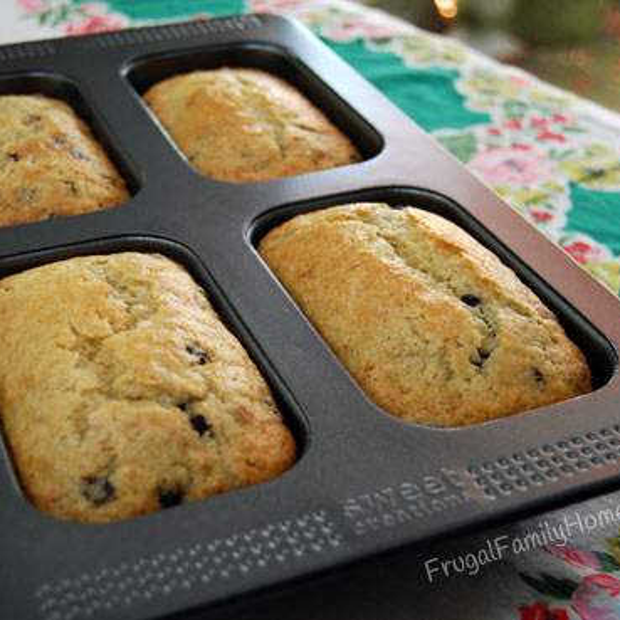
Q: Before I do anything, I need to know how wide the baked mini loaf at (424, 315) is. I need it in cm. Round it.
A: 7 cm.
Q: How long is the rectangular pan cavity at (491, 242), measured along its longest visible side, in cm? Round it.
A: 14 cm.
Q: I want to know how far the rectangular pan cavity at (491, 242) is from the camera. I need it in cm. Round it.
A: 55 cm.
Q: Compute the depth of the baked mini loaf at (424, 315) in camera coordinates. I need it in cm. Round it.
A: 51 cm.
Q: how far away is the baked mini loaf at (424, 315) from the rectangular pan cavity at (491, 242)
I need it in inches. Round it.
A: 2 in.
